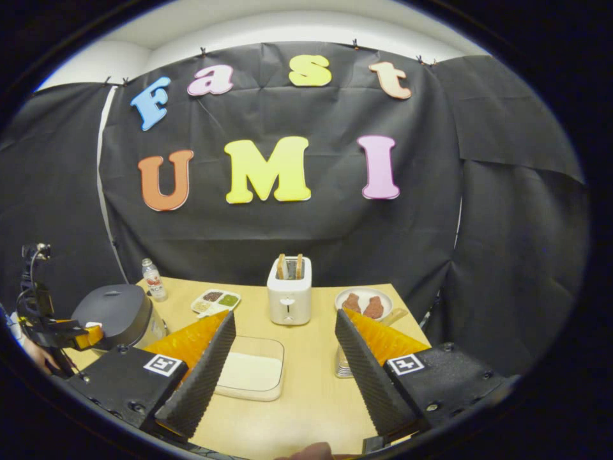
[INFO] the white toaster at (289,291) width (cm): 11.8
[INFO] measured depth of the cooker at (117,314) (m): 0.323
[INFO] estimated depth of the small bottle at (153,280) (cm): 64.2
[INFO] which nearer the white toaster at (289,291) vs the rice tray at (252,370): rice tray
